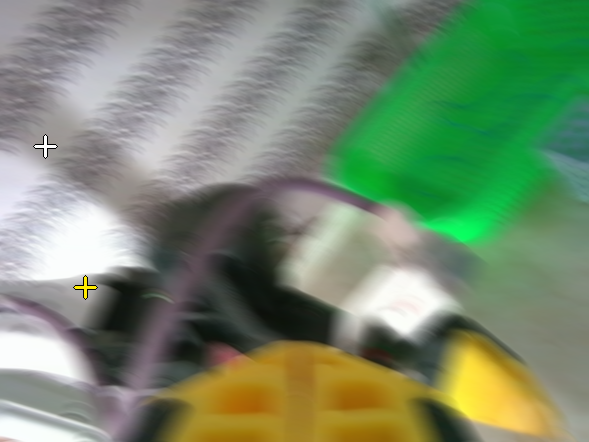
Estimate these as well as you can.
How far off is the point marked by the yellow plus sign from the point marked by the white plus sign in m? 0.449 meters
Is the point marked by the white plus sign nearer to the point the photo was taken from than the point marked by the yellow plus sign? no
